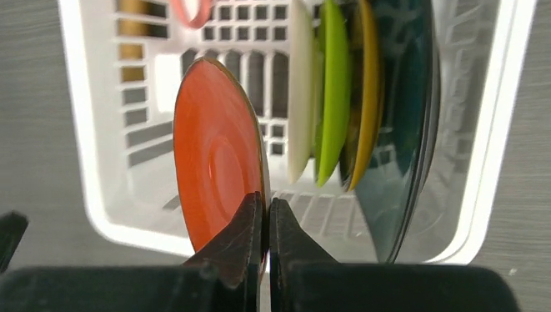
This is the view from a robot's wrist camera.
Prompt: Please determine how far apart the spot at <523, 250> and the spot at <484, 62> are. [centimetres] Tell me briefly.
Response: I get 24.9 cm.

Prompt: the depth at the spot at <300, 114>? [centimetres] Tell me briefly.
Response: 23.7 cm, roughly.

Prompt: how far apart the spot at <523, 135> and the red-orange dish located at <214, 152>
[centimetres] Tell me briefly.
Response: I'd say 30.5 cm.

